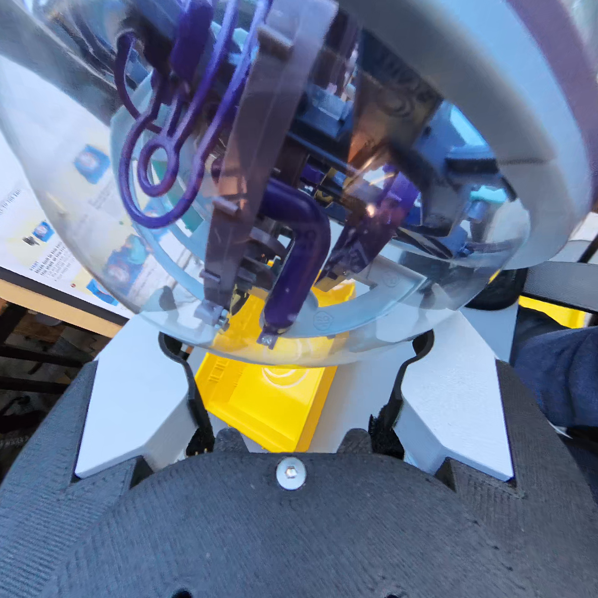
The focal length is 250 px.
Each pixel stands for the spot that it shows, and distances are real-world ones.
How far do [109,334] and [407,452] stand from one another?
0.556 metres

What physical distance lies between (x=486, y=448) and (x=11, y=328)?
1.928 m

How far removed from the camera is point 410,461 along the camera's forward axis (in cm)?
6.8

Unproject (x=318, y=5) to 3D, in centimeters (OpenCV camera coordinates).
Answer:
(0.3, -4.1, 3.5)

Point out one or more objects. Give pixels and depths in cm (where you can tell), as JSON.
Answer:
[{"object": "maze ball", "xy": [291, 168], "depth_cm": 4.7}, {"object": "printed sheet", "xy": [35, 207]}, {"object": "yellow bin", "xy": [268, 404], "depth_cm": 46.7}]

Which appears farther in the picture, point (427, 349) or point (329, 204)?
point (427, 349)

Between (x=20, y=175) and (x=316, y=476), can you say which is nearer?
(x=316, y=476)

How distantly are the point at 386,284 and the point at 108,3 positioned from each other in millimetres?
71

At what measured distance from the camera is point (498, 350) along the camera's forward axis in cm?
36.9

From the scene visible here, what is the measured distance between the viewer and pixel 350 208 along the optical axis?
5.1 centimetres

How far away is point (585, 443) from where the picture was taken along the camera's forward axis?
26.7 centimetres

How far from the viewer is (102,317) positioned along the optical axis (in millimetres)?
459

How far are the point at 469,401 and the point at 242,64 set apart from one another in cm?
8.9

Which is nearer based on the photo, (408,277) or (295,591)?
(295,591)

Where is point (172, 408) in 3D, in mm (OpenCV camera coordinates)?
(-33, 29, 66)

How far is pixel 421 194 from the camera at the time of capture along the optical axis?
0.164ft

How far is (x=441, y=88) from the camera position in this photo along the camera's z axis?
0.119 feet

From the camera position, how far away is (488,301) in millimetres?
387
